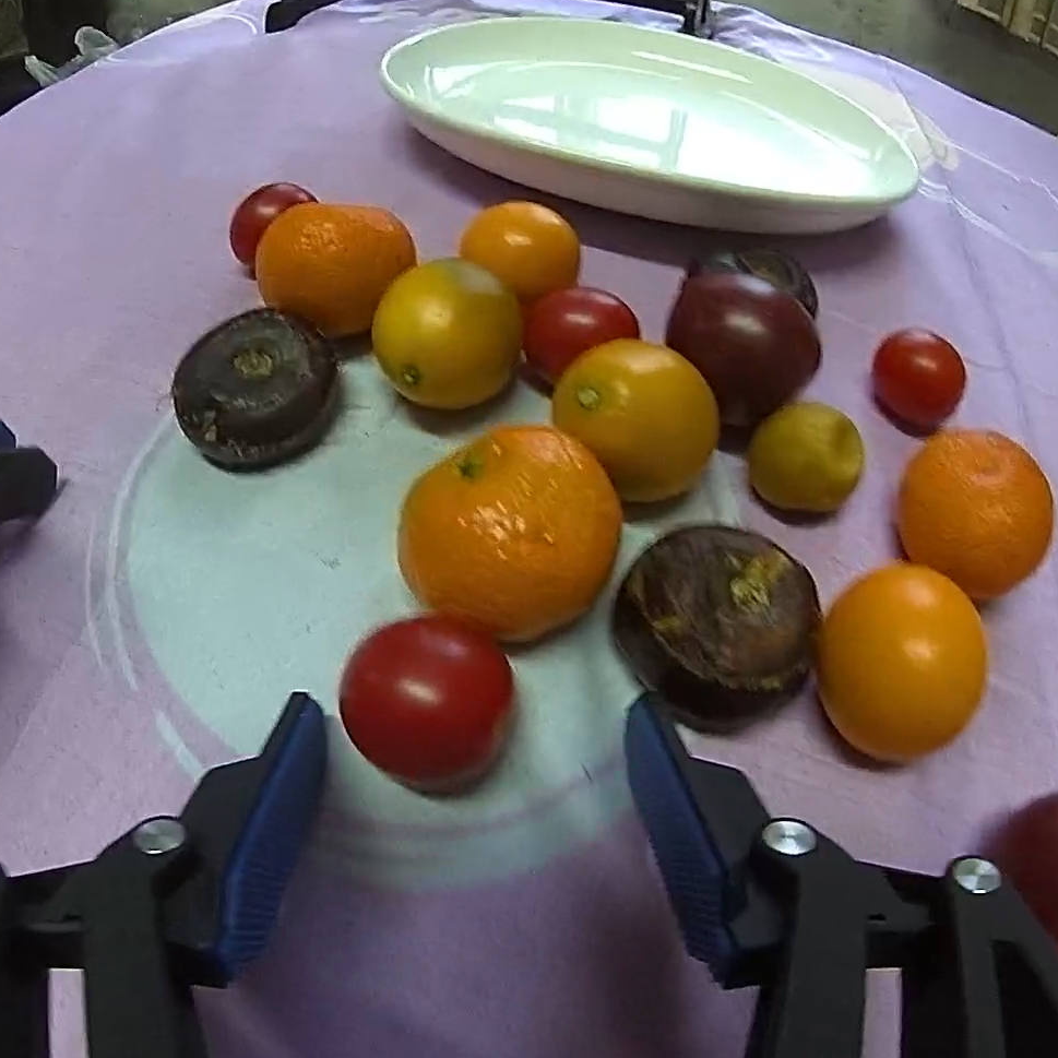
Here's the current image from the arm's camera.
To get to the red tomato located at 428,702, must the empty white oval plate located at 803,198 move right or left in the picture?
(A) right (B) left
B
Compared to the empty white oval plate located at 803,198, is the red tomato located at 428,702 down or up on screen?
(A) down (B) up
A
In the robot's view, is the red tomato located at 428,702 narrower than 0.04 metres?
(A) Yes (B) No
A
